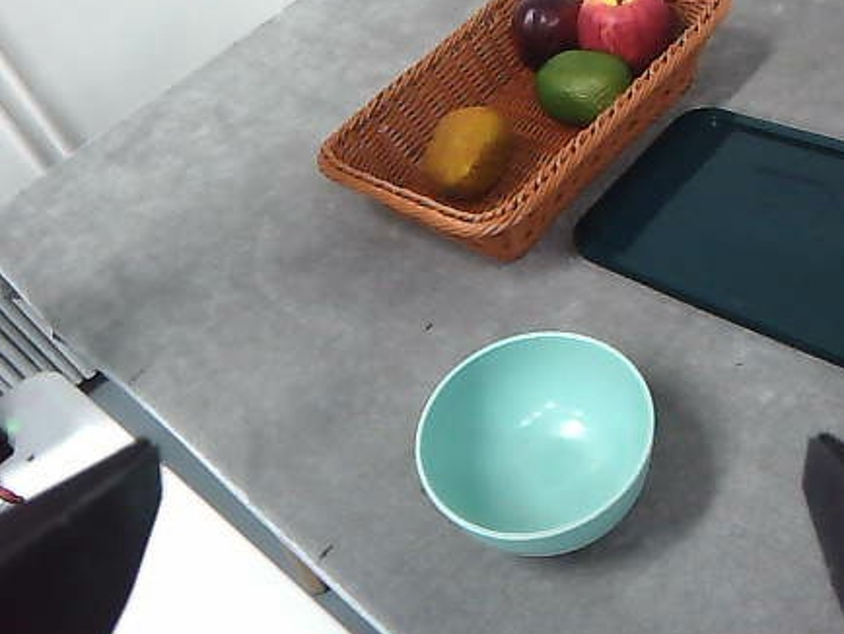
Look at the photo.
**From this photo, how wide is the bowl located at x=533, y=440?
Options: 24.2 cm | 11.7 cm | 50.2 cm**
11.7 cm

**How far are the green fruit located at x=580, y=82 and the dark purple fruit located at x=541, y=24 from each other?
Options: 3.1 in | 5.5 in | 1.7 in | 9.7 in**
3.1 in

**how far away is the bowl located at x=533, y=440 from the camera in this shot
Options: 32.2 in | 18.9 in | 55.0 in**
18.9 in

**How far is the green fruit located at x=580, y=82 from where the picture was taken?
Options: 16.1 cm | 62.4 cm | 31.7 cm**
62.4 cm

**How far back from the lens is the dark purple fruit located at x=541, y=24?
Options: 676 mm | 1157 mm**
676 mm

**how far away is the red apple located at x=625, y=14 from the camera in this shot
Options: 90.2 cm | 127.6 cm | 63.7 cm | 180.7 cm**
63.7 cm

